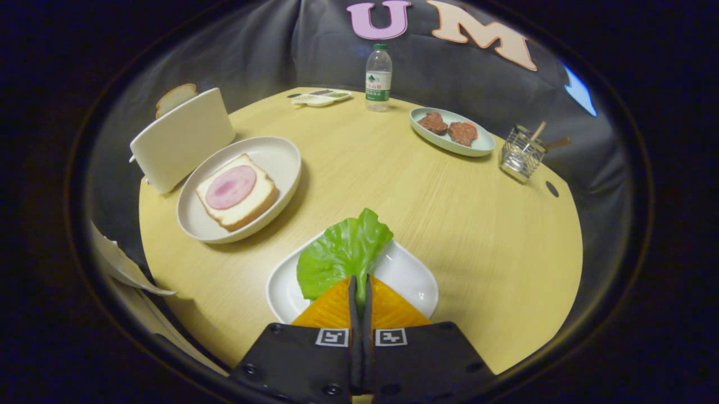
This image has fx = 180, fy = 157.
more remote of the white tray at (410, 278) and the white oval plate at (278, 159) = the white oval plate
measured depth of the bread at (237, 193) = 190 millimeters
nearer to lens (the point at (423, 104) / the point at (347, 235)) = the point at (347, 235)
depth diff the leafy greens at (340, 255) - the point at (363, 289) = 33 millimeters
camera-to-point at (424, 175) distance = 270 millimeters
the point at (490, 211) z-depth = 233 millimeters
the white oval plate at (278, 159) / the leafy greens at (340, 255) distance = 208 millimeters
